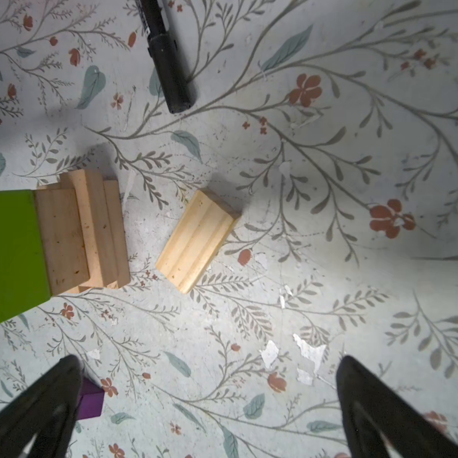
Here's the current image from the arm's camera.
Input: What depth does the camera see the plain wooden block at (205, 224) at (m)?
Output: 0.154
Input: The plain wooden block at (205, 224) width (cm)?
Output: 3.0
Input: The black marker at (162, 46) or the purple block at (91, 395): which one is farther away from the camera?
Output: purple block
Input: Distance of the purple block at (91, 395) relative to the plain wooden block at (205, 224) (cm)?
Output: 19.0
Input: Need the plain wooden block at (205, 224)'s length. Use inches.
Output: 2.4
